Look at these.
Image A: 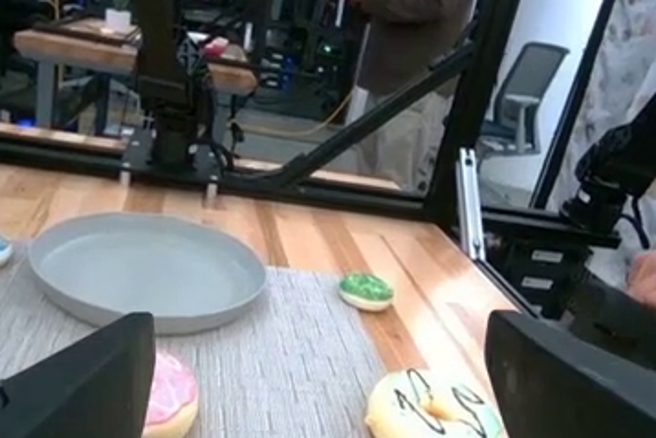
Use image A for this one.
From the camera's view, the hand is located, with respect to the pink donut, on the right.
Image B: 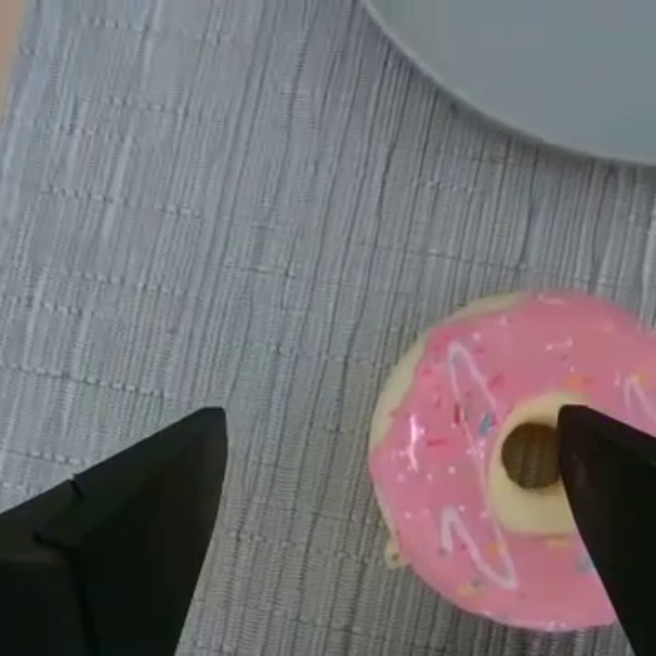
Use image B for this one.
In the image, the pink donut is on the right.
